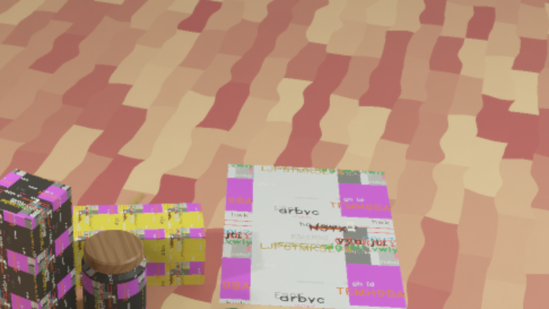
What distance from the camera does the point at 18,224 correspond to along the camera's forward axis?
100.6 centimetres

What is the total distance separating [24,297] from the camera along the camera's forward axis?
3.447 feet

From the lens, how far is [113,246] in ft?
3.68

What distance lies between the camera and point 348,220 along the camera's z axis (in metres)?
1.36

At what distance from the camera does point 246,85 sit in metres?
1.66

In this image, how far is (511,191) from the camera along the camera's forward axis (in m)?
1.45

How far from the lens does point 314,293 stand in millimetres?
1232

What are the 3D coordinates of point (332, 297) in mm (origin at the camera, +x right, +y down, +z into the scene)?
(66, 161, 1229)

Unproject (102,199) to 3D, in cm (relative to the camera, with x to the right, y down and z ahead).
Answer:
(-21.9, 5.7, 136.9)

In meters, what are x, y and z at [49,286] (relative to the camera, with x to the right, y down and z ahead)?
(-0.223, 0.131, 1.059)

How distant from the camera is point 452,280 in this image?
127.1 cm

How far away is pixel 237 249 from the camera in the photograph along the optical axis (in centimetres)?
129.5
